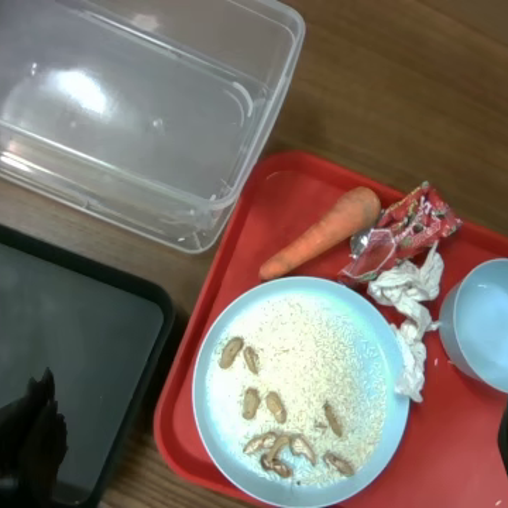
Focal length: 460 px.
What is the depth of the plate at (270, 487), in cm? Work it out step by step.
Physical span ≈ 17.5 cm
Opposite edges: (193, 409), (395, 378)
Span in the image = √((395 - 193)² + (409 - 378)²) = 204 px
Distance = focal length × physical span / span in the image = 460 × 17.5 / 204 = 39.5 cm
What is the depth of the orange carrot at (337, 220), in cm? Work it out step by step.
Physical span ≈ 11.7 cm
Opposite edges: (265, 261), (378, 198)
Span in the image = √((378 - 265)² + (261 - 198)²) = 129 px
Distance = focal length × physical span / span in the image = 460 × 11.7 / 129 = 41.7 cm
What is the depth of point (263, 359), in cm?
38.8
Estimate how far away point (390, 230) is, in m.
0.43
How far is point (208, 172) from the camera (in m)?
0.43
